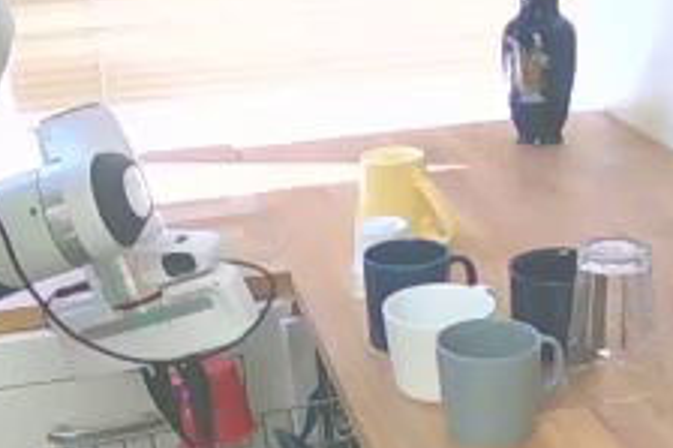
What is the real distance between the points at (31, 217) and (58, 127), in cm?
10.5
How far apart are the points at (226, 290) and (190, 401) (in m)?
0.13
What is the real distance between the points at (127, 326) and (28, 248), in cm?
17.2
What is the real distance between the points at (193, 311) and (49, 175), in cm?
20.4
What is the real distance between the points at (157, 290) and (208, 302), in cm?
5.0
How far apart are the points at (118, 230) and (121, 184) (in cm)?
3.9
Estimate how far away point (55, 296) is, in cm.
115.9
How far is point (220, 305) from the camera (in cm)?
112.1
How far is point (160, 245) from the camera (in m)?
1.11
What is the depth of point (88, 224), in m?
0.99
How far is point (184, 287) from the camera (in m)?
1.11
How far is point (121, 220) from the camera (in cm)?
100.4
